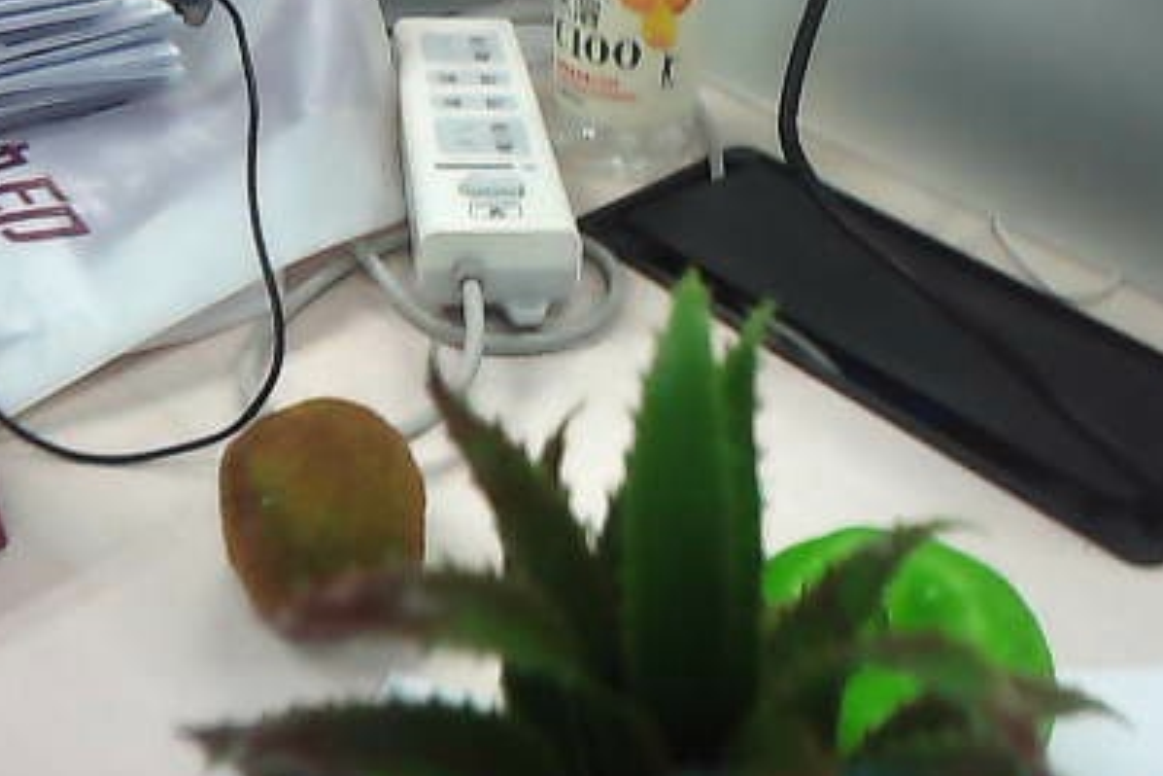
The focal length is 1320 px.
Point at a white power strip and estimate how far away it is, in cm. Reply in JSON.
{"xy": [488, 205], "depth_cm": 46.7}
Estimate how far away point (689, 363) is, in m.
0.107
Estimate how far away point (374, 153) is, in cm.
50.4
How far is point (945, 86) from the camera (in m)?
0.569
